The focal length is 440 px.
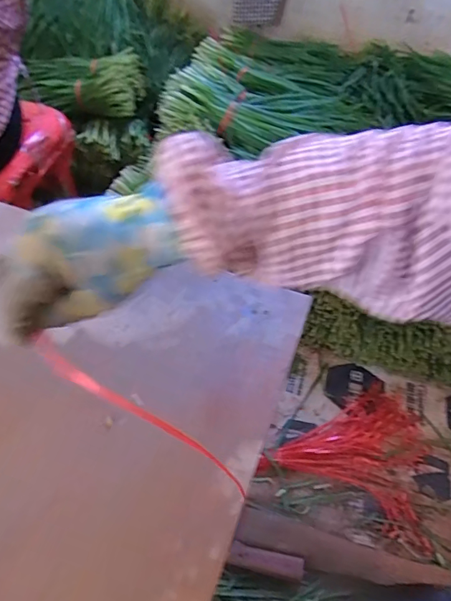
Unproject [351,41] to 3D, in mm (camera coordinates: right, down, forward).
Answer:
(358, -734, 1261)

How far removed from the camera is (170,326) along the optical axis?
0.487 m

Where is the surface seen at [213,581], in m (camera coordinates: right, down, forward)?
(-0.009, 0.211, 0.334)

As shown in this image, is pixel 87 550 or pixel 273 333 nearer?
pixel 87 550

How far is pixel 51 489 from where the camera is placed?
36.9cm

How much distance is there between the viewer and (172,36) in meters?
1.213

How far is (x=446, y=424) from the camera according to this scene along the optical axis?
83.4 cm

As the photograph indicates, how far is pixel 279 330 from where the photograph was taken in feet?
1.603

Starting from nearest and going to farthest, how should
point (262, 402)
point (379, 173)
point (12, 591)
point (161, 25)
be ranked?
point (379, 173) → point (12, 591) → point (262, 402) → point (161, 25)

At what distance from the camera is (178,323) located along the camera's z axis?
48.9 cm

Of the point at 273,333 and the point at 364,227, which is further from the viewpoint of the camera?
the point at 273,333

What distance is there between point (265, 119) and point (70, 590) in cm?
83.7

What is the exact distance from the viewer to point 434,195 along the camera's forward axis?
0.255m

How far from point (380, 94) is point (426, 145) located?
36.23 inches

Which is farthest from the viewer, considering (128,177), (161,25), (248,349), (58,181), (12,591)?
(161,25)

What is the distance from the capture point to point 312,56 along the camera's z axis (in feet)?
3.866

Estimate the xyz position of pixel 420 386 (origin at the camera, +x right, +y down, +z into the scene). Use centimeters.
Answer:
(39.0, 17.2, 89.2)

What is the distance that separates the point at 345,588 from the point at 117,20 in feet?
4.355

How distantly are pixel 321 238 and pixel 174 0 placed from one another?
132.2cm

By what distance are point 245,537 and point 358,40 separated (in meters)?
1.288

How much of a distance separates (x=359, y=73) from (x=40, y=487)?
114.6cm

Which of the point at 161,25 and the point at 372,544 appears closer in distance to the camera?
the point at 372,544

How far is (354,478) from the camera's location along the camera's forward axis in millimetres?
761
